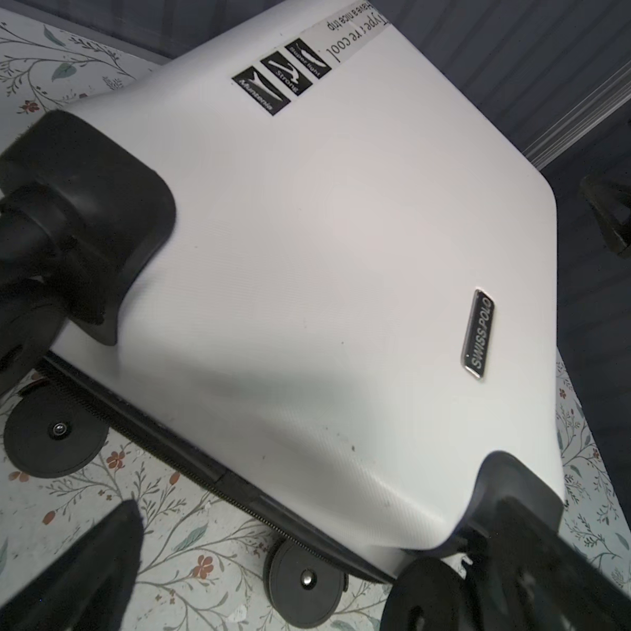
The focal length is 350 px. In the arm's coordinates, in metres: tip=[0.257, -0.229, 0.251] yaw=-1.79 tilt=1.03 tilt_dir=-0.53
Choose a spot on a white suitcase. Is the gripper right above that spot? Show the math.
White suitcase: pixel (303, 246)
Going straight down, the gripper lands at: (175, 520)
Error right in the image ≈ 0.007 m
Error up in the image ≈ 0.105 m
Image right, in the arm's axes = (cos(yaw), sin(yaw)) = (cos(-1.79), sin(-1.79)) = (-0.217, -0.976)
Image up, in the arm's axes = (-sin(yaw), cos(yaw)) = (0.976, -0.217)
Move = error right * image right + error up * image up = 0.007 * (-0.217, -0.976) + 0.105 * (0.976, -0.217) = (0.101, -0.030) m
Target = tip + move = (0.257, -0.229) + (0.101, -0.030) = (0.358, -0.259) m
Distance to move = sqrt(0.101^2 + (-0.030)^2) = 0.105 m
Lined up (within 0.02 m)? 0.105 >= 0.02, so no
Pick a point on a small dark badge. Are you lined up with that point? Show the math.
Small dark badge: pixel (479, 334)
Going straight down, the gripper lands at: (175, 520)
Error right in the image ≈ 0.116 m
Error up in the image ≈ 0.084 m
Image right, in the arm's axes = (cos(yaw), sin(yaw)) = (cos(-1.79), sin(-1.79)) = (-0.217, -0.976)
Image up, in the arm's axes = (-sin(yaw), cos(yaw)) = (0.976, -0.217)
Move = error right * image right + error up * image up = 0.116 * (-0.217, -0.976) + 0.084 * (0.976, -0.217) = (0.057, -0.131) m
Target = tip + move = (0.257, -0.229) + (0.057, -0.131) = (0.314, -0.360) m
Distance to move = sqrt(0.057^2 + (-0.131)^2) = 0.143 m
Lined up (within 0.02 m)? 0.143 >= 0.02, so no
